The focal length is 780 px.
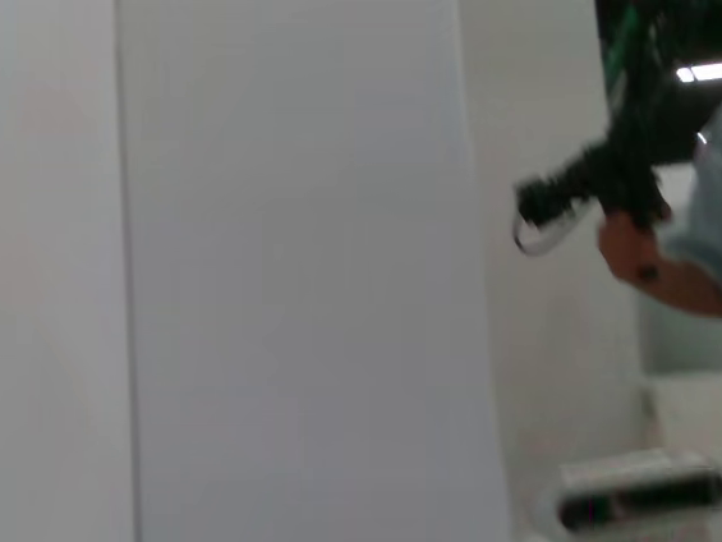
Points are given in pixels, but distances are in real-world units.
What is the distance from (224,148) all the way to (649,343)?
146.0 cm

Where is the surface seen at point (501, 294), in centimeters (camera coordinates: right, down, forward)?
(33.0, 5.6, 184.4)

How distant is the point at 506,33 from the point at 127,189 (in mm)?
1430

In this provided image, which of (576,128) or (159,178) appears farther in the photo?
(576,128)

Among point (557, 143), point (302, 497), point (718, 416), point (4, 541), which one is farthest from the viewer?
point (557, 143)

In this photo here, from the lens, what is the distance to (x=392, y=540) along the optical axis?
783 millimetres

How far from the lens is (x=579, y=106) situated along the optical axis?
6.505 feet

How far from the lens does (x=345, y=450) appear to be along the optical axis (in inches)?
31.56

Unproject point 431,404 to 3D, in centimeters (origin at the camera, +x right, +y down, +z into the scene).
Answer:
(7.3, 13.8, 80.5)

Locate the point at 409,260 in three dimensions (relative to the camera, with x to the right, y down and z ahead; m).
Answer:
(0.052, -0.012, 0.832)

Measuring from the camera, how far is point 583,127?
1967 millimetres

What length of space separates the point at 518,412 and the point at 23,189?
135.4 cm

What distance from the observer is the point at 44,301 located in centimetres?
68.3

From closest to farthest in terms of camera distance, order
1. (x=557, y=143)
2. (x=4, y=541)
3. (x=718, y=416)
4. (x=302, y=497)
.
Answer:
(x=4, y=541), (x=302, y=497), (x=718, y=416), (x=557, y=143)

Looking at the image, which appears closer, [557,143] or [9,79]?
[9,79]

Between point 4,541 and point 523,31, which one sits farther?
point 523,31

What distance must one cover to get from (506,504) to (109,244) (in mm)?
493

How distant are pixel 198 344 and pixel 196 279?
7.2 cm

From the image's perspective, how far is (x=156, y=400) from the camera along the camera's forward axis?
0.83 m

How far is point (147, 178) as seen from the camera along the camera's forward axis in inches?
34.31

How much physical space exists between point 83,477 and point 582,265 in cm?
137.9

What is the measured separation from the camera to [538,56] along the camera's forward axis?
2.02 m

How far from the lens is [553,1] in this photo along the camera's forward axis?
2060 millimetres
